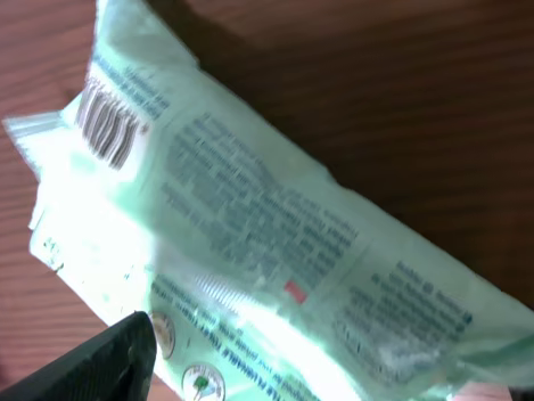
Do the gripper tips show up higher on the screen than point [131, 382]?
yes

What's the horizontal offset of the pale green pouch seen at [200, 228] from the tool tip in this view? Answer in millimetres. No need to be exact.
26 mm left

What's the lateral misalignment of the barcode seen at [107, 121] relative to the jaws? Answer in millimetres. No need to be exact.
51 mm left

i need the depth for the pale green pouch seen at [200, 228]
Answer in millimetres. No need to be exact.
85 mm

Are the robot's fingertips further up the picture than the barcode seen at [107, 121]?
no

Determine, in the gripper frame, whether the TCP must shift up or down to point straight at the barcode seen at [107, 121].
up

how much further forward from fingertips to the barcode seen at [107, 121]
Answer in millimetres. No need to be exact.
19 mm

